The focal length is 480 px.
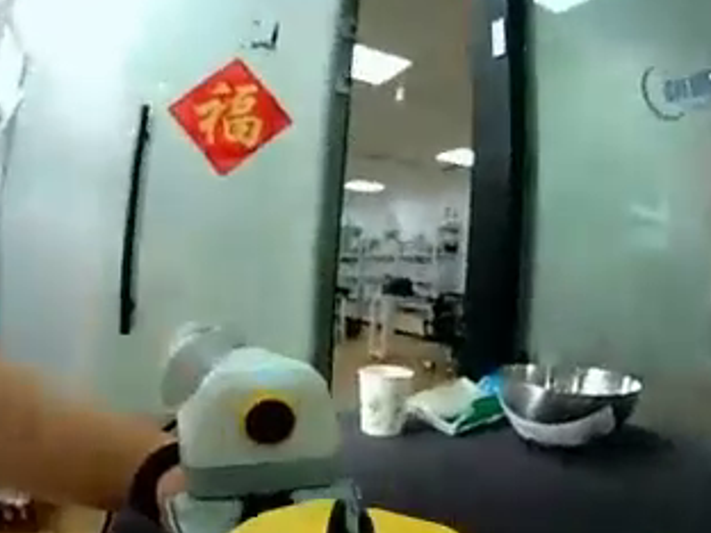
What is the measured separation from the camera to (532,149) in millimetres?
881

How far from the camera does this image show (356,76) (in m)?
1.74

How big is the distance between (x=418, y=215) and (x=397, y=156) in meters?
0.22

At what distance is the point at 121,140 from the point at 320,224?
2.531 feet

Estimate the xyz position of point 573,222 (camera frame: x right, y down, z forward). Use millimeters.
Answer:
(383, -79, 788)

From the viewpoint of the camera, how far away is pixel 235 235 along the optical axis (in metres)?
1.61

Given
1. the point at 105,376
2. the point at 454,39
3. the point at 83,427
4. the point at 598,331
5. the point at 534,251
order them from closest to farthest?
the point at 83,427 < the point at 598,331 < the point at 534,251 < the point at 454,39 < the point at 105,376

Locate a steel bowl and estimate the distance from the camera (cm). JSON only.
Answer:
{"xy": [568, 399], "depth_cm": 49.4}

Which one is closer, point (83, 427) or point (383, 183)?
point (83, 427)

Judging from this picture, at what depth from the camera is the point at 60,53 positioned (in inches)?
55.11

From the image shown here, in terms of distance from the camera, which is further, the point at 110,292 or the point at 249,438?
the point at 110,292

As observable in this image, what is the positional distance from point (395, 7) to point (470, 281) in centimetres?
109.4

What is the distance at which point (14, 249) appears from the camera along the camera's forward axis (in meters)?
1.36

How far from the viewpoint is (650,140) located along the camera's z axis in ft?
2.09

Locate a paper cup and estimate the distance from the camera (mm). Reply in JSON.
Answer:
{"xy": [386, 397], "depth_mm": 583}

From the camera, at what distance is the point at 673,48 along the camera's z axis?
58.3 cm

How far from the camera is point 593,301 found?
74.1 cm

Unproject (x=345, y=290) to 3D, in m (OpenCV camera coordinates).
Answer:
(-0.036, 0.085, 1.710)

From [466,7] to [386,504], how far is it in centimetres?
125.2
